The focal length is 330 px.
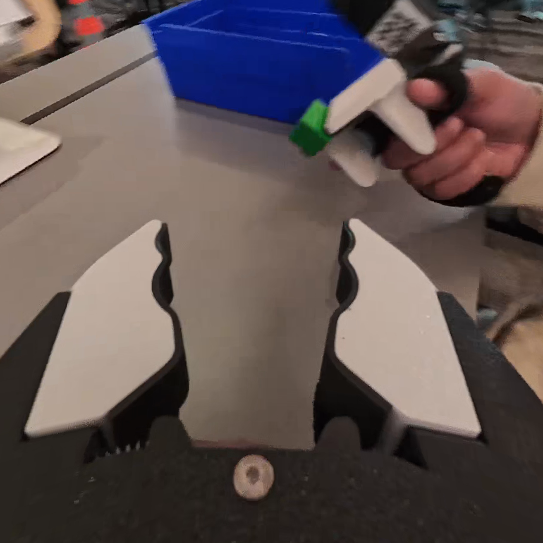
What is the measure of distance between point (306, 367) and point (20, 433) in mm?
189

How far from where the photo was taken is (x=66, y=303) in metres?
0.084

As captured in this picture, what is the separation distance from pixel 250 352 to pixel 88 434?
0.593 feet

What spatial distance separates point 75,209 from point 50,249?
0.055 meters

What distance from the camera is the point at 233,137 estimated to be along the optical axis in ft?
1.353

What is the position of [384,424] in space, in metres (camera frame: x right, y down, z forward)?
(0.021, 0.029, 0.067)

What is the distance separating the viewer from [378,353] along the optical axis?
0.245 feet

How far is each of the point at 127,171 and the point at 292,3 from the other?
1.247 feet

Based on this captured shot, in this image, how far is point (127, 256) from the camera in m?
0.101

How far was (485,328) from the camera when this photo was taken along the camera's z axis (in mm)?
370

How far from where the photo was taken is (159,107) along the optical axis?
0.470 meters

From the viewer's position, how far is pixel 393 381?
0.069 m

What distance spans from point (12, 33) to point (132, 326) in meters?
0.394

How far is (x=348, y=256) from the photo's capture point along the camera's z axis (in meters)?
0.103

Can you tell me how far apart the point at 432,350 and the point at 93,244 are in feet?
1.002

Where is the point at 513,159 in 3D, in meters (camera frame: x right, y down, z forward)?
(0.179, -0.085, 0.249)

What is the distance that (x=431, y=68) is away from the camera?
7.67 inches

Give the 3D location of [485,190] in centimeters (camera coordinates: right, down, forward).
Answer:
(15.7, -6.1, 24.9)
